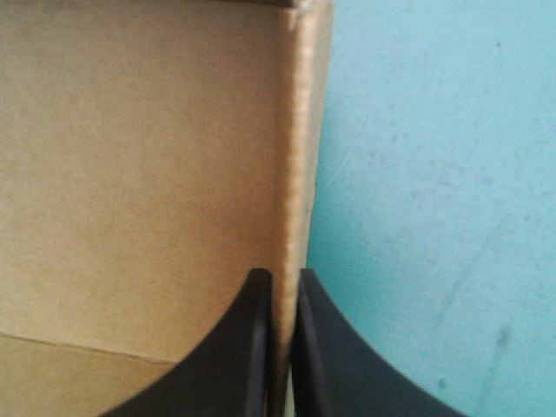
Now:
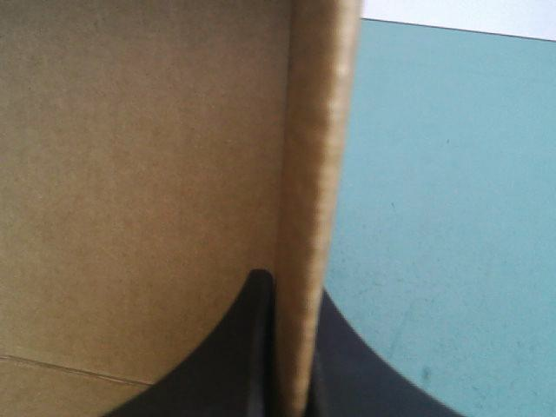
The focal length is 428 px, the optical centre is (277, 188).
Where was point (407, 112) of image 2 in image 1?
out of view
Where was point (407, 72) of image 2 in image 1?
out of view
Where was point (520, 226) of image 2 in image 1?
out of view
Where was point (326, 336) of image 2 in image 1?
on the gripper
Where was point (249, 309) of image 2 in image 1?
on the gripper
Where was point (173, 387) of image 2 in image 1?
on the gripper
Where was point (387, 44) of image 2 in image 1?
out of view
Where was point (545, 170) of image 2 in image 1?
out of view
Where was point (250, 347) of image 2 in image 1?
on the gripper
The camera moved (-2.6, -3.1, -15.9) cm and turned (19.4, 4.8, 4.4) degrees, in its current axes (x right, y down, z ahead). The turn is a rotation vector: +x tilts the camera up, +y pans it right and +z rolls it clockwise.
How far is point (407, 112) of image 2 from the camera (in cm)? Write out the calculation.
Match in image 1: out of view, so can't triangulate
Estimated depth ≈ 43.9 cm
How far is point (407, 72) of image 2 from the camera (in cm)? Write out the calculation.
Match in image 1: out of view, so can't triangulate
Estimated depth ≈ 45.7 cm
